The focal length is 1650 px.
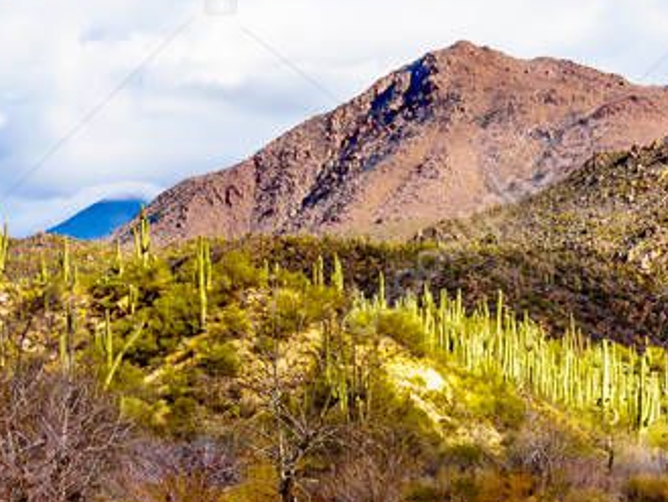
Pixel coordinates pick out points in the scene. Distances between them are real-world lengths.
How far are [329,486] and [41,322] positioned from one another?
5.96 m

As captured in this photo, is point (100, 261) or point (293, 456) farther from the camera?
point (100, 261)

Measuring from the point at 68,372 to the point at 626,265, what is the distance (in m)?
10.3

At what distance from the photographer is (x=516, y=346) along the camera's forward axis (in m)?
61.1

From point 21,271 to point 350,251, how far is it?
1521 inches

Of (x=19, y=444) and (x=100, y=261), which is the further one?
(x=100, y=261)

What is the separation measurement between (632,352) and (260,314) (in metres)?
20.1

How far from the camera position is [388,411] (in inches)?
1671

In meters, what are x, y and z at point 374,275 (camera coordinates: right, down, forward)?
(1.85, 1.12, 74.76)

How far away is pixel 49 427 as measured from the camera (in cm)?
2059

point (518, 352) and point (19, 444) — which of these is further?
point (518, 352)

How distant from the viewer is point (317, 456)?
1253 inches

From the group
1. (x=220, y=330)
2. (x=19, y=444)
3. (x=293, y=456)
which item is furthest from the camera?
(x=220, y=330)

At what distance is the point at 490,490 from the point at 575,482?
6.35 ft

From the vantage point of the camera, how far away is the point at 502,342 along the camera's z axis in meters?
61.1

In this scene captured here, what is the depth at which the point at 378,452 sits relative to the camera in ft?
106

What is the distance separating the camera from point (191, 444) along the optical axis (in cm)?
3566

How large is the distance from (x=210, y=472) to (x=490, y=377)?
29694 millimetres

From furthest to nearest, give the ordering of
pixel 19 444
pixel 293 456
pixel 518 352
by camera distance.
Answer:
pixel 518 352 > pixel 293 456 > pixel 19 444

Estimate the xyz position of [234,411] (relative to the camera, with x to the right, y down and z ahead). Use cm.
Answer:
(-273, 441, 4512)

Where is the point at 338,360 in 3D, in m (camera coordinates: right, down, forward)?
(0.10, 2.68, 40.11)

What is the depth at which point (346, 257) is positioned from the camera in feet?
254

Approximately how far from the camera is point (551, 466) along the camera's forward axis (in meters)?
34.2
